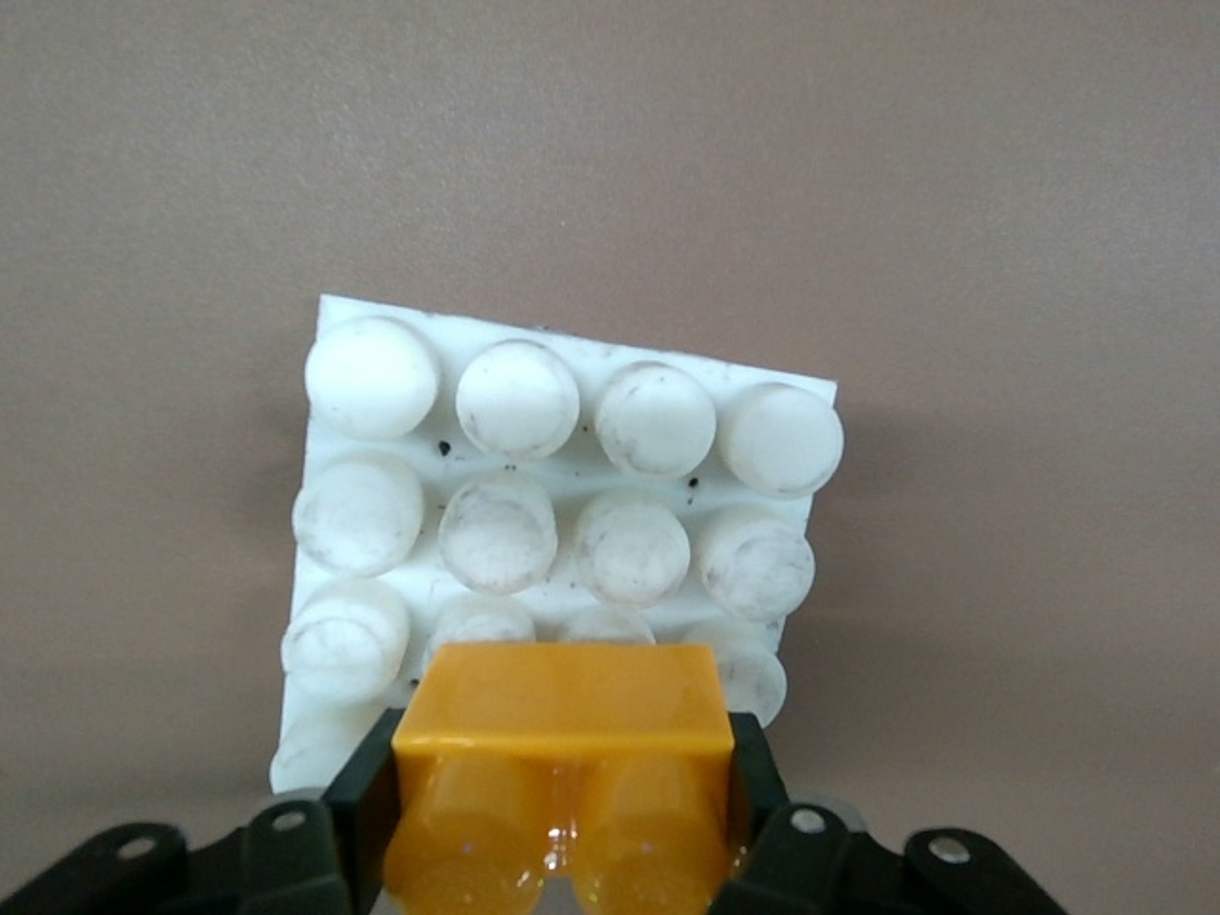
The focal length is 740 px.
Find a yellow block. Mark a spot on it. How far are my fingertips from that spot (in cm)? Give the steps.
Where the fingertips would meet: at (569, 745), depth ~ 16.4 cm
Yellow block: at (557, 761), depth ~ 12.1 cm
Forward = object depth - fingertip depth = 12.1 - 16.4 = -4.3 cm
Right of the fingertips ~ 0.1 cm
Down from the fingertips ~ -1.4 cm
Total distance = sqrt(forward**2 + right**2 + down**2) = sqrt((-4.3)**2 + 0.1**2 + (-1.4)**2) = 4.5 cm
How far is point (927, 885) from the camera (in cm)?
9.9
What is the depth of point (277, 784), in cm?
16.1
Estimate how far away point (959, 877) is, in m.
0.10
